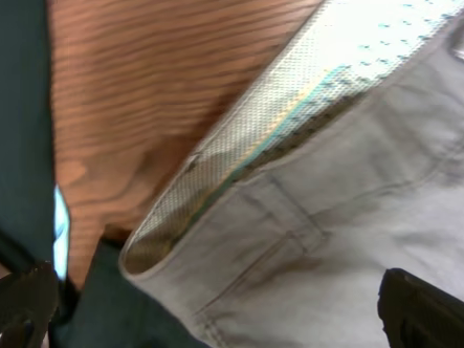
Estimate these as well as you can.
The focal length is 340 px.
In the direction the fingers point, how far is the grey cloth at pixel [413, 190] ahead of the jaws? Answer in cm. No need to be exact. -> about 7 centimeters
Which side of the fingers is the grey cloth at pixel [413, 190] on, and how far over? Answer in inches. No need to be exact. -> right 4 inches
